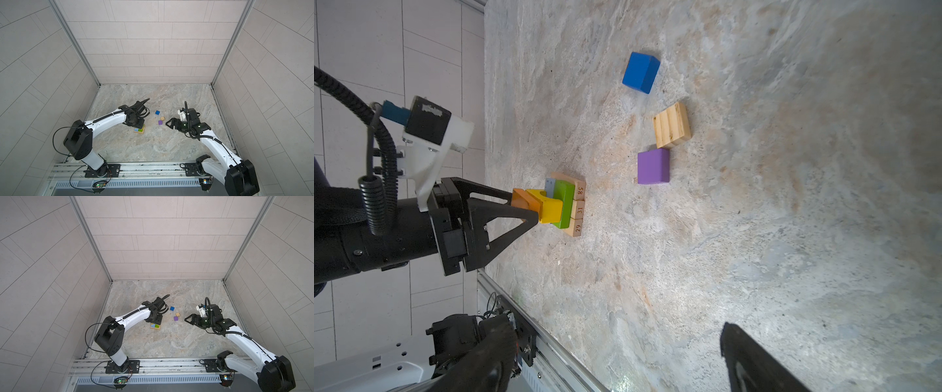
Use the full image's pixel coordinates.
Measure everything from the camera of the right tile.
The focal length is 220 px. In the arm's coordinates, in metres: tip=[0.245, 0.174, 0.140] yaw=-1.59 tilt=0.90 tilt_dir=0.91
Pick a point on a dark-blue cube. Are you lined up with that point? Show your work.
Dark-blue cube: pixel (641, 73)
Where the gripper would land if lowered vertically: (723, 277)
Gap right in the picture ≈ -0.069 m
Gap up in the picture ≈ 0.185 m
Picture right, in the arm's axes = (cos(yaw), sin(yaw)) = (cos(-1.59), sin(-1.59)) = (-0.019, -1.000)
Picture up, in the arm's axes = (-sin(yaw), cos(yaw)) = (1.000, -0.019)
Move = gap right × picture right + gap up × picture up = -0.069 × (-0.019, -1.000) + 0.185 × (1.000, -0.019) = (0.186, 0.065) m
Goal = tip + move = (0.245, 0.174) + (0.186, 0.065) = (0.431, 0.239) m
Distance to move = √(0.186² + 0.065²) = 0.197 m
Lined up (within 0.02 m)? 0.197 ≥ 0.02, so no
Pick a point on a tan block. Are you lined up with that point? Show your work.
Tan block: pixel (671, 125)
Where the gripper would land if lowered vertically: (723, 277)
Gap right in the picture ≈ -0.036 m
Gap up in the picture ≈ 0.126 m
Picture right, in the arm's axes = (cos(yaw), sin(yaw)) = (cos(-1.59), sin(-1.59)) = (-0.019, -1.000)
Picture up, in the arm's axes = (-sin(yaw), cos(yaw)) = (1.000, -0.019)
Move = gap right × picture right + gap up × picture up = -0.036 × (-0.019, -1.000) + 0.126 × (1.000, -0.019) = (0.127, 0.034) m
Goal = tip + move = (0.245, 0.174) + (0.127, 0.034) = (0.372, 0.208) m
Distance to move = √(0.127² + 0.034²) = 0.131 m
Lined up (within 0.02 m)? 0.131 ≥ 0.02, so no
